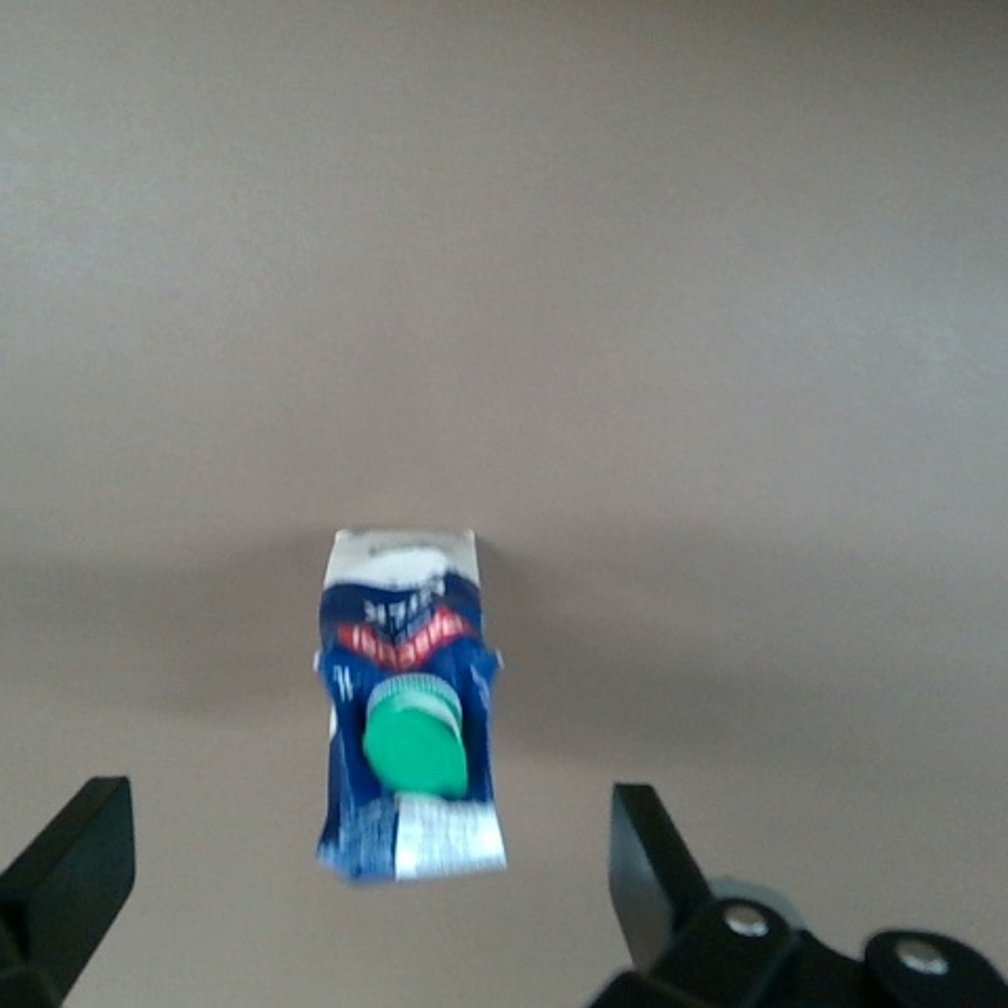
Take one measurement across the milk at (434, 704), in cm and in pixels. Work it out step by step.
Real size ≈ 5.1 cm
Edge pixels: (331, 706), (490, 704)
Apparent size = √((490 − 331)² + (706 − 704)²) = 159 px
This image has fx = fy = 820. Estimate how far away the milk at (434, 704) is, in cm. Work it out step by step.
Distance from the camera = focal length × real size / apparent size = 820 × 5.1 / 159 = 26.3 cm
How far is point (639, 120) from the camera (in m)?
0.405
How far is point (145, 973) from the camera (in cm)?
48.7
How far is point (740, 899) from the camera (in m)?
0.109
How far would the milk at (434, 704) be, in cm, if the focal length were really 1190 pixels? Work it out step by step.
Distance from the camera = focal length × real size / apparent size = 1190 × 5.1 / 159 = 38.2 cm
